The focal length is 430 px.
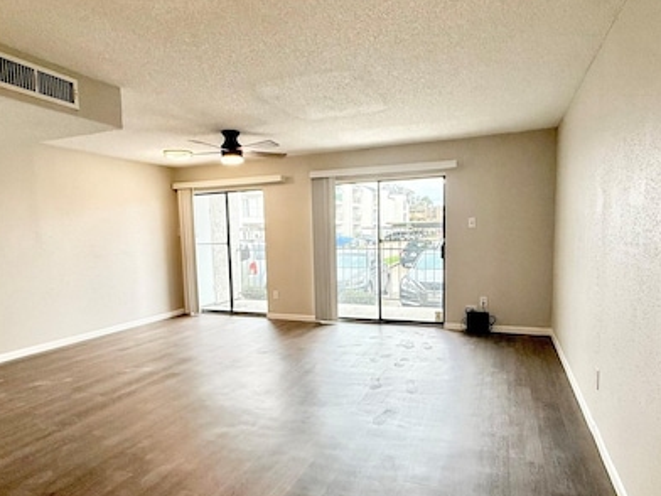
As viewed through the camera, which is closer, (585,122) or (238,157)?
(585,122)

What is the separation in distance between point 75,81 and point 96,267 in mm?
3337

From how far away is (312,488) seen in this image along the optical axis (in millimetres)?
2103

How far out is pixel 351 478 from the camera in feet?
7.18

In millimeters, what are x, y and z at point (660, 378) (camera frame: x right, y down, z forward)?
(1222, 491, 1570)

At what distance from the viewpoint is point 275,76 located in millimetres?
3091

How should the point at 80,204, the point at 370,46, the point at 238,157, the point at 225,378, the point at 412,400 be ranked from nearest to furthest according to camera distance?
the point at 370,46
the point at 412,400
the point at 225,378
the point at 238,157
the point at 80,204

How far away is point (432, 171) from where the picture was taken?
5501 mm

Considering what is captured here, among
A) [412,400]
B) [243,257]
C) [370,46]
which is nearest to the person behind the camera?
[370,46]

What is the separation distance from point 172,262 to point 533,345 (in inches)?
213

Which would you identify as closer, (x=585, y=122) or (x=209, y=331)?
(x=585, y=122)

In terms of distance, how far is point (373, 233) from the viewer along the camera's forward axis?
6.14m

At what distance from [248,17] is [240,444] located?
240 cm

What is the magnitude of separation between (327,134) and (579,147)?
248 cm

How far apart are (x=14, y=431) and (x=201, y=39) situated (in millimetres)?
2804

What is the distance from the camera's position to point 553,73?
3.21 m

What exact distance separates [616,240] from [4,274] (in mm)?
5462

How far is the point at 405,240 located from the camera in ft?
19.9

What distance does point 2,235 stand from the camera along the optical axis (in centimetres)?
455

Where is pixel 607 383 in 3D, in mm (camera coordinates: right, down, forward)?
(1524, 755, 2324)

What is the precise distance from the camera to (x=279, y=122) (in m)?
4.31

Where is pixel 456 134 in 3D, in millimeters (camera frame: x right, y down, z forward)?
(1458, -1298, 5126)

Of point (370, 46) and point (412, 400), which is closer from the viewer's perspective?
point (370, 46)
